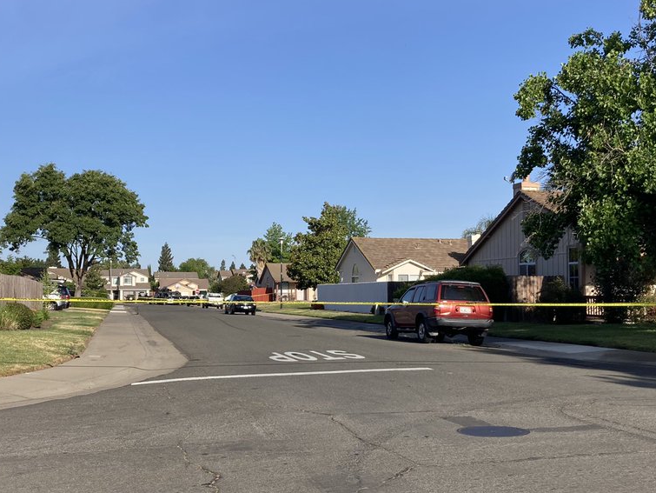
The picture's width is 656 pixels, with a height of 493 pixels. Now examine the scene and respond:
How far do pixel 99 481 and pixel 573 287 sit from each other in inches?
1174

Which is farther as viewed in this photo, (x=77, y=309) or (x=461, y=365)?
(x=77, y=309)

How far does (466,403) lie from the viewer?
11.1 meters

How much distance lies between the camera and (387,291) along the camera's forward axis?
50052mm

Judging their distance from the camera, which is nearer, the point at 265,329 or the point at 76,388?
the point at 76,388

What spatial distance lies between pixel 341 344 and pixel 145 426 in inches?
515

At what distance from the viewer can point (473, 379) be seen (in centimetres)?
1386

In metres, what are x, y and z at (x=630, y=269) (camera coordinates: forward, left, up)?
(29.52, -11.19, -0.84)

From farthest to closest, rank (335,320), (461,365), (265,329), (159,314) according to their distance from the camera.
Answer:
(159,314), (335,320), (265,329), (461,365)

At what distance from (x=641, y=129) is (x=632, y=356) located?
5.85 metres

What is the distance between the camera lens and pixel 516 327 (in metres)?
29.2

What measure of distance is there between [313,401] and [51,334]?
49.9ft

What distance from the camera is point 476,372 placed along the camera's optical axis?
14962 millimetres

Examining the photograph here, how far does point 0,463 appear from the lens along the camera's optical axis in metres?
7.78

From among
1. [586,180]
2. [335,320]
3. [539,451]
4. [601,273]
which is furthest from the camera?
[335,320]

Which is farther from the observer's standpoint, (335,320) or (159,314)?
(159,314)

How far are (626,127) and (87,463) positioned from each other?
17248 millimetres

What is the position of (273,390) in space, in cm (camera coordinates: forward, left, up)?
(1257, 86, -228)

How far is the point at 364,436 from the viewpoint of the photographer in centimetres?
887

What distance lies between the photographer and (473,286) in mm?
23528

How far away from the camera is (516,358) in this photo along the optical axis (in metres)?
18.4

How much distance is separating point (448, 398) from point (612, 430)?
3021 mm

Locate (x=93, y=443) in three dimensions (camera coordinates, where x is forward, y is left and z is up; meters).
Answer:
(8.73, 2.58, -2.16)
